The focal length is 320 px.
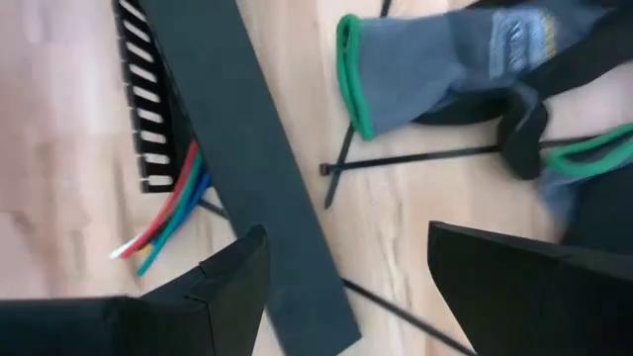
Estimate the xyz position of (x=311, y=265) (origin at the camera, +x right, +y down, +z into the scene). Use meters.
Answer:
(-0.004, 0.053, 0.203)

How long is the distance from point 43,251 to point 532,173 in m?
0.348

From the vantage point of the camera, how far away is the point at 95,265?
0.772 feet

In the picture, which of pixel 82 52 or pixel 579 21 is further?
pixel 82 52

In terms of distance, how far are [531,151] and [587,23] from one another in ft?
0.284

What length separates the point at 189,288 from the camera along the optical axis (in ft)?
0.205

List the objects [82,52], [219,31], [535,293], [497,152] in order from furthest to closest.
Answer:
[82,52]
[497,152]
[219,31]
[535,293]

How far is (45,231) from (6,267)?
42 mm

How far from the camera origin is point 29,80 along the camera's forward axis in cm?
24.2

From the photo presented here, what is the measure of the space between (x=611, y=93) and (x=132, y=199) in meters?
0.335

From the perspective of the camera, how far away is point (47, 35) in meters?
0.242

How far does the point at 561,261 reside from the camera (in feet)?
0.192

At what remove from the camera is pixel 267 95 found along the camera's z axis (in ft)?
0.645

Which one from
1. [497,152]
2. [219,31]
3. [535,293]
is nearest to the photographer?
[535,293]

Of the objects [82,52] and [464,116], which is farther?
[82,52]

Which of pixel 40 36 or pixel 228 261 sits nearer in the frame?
pixel 228 261

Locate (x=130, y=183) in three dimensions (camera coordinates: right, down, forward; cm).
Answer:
(-13.8, 0.2, 23.4)

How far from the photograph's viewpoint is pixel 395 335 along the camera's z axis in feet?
0.709

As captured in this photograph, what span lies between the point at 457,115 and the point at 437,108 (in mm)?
13

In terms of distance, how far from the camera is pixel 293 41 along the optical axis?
8.87 inches

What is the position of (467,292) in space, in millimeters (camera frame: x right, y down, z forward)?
(40, 29, 84)

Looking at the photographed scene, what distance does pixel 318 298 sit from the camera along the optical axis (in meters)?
0.204
